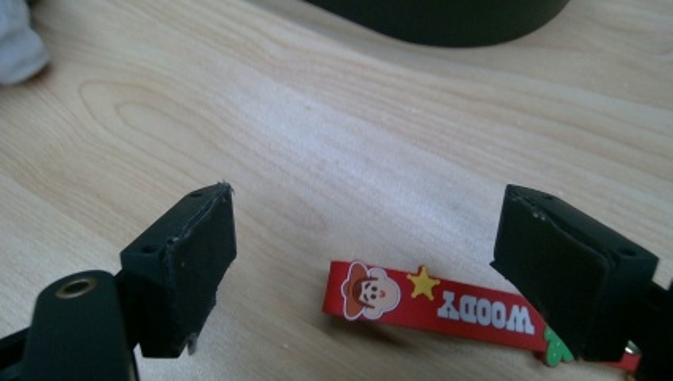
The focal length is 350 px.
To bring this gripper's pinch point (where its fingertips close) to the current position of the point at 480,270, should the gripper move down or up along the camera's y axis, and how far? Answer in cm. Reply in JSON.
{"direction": "down", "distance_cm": 2.0}

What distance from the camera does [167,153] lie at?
0.452 ft

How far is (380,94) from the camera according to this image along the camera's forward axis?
0.15 m

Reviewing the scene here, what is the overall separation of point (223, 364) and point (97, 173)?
0.09 metres

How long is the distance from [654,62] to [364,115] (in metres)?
0.14

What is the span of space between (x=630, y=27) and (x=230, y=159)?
0.648 ft

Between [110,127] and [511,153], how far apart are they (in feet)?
0.54

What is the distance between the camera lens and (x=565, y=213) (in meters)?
0.08

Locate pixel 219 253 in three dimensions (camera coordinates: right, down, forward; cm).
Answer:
(-2.9, 1.6, 8.7)

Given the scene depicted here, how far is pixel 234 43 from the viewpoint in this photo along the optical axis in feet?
0.52

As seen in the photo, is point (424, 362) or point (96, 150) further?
point (96, 150)

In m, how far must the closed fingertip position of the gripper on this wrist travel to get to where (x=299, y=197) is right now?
0.03

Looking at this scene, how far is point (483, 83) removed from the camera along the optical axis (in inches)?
5.98

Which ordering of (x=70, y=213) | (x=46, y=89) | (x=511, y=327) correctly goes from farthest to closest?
1. (x=46, y=89)
2. (x=70, y=213)
3. (x=511, y=327)

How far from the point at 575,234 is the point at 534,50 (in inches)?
4.90

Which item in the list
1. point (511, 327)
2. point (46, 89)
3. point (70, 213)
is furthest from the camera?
point (46, 89)

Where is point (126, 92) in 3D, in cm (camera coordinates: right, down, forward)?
(-9.1, -4.3, 14.9)

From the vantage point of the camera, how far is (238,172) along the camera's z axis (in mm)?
135

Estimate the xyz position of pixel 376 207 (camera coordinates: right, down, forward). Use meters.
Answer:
(0.016, 0.006, 0.129)

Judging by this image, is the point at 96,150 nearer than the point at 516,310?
No

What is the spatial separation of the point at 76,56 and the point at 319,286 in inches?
6.01

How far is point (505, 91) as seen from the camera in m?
0.15

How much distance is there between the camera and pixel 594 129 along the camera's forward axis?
143 mm

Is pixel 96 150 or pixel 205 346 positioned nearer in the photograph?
pixel 205 346

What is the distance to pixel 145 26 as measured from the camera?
16.4cm

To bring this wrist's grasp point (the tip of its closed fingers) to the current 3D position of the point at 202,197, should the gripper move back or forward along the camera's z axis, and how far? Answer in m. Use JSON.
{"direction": "back", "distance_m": 0.026}

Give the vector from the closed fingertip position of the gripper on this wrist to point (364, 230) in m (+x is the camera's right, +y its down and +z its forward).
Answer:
(0.002, 0.006, 0.013)
